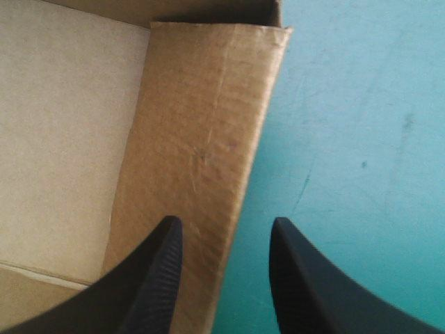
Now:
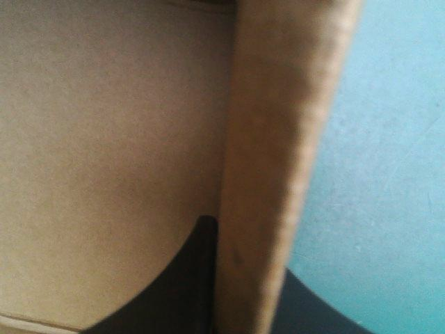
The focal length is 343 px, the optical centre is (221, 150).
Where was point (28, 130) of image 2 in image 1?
out of view
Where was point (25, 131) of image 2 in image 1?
out of view
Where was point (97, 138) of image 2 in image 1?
out of view
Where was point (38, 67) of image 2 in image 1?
out of view
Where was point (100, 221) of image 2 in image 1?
out of view
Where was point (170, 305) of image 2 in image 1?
on the gripper
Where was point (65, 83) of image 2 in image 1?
out of view
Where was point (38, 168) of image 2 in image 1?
out of view
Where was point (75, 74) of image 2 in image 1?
out of view
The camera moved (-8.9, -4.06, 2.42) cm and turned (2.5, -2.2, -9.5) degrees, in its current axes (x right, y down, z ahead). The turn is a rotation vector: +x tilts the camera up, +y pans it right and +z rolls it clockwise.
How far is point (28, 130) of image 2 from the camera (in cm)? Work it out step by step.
Match in image 1: out of view, so can't triangulate
Depth by eye ≈ 17.1 cm
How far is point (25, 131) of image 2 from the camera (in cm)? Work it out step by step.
Match in image 1: out of view, so can't triangulate
Depth by eye ≈ 17.1 cm
